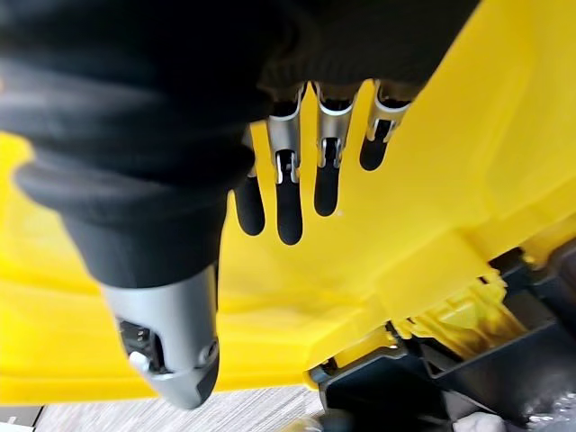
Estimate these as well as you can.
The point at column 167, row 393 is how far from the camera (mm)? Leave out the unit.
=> 92
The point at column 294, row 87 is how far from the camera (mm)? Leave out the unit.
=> 81
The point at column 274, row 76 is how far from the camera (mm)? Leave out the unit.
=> 63
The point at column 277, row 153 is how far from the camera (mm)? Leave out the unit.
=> 132
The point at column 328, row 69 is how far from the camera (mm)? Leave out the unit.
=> 69
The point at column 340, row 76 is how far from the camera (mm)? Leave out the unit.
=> 72
